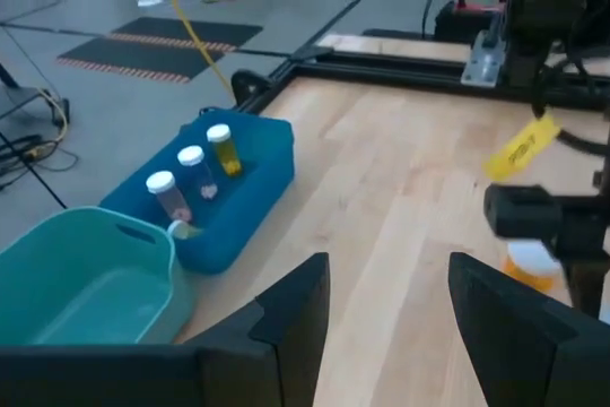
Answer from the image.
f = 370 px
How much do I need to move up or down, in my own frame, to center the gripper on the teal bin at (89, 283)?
About 13.3 cm down.

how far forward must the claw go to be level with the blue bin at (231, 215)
The blue bin at (231, 215) is 22.1 cm ahead.

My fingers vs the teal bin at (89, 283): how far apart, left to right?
Close to 26.9 cm to the left.

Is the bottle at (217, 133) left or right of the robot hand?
For the bottle at (217, 133), it's left.

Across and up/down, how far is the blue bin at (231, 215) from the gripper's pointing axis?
In the end effector's frame, pointing the fingers straight at the blue bin at (231, 215) calls for a shift of 12.9 cm to the left and 6.8 cm down.

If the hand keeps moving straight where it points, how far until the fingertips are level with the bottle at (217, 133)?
The bottle at (217, 133) is 32.2 cm ahead.

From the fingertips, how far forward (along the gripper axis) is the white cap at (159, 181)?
25.4 cm.

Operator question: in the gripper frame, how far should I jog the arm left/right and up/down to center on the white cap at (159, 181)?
Move the gripper 20.9 cm to the left and 4.5 cm down.

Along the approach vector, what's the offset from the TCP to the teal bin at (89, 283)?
About 20.6 cm.

